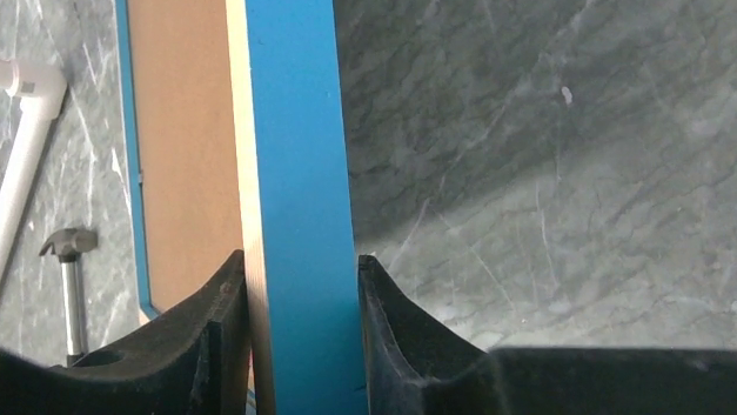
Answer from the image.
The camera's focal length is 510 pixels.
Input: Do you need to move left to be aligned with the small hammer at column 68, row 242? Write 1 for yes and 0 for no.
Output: 1
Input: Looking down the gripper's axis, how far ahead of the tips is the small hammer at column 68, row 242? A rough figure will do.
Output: 19 centimeters
